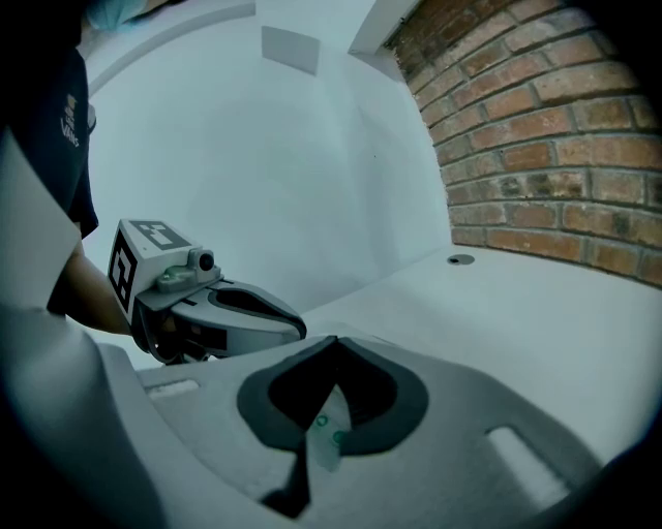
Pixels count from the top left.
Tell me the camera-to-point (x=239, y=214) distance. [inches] 15.7
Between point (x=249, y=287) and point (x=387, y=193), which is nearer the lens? point (x=249, y=287)
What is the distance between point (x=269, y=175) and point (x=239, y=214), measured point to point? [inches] 5.5
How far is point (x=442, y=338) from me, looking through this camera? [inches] 6.6
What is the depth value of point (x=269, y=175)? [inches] 15.0
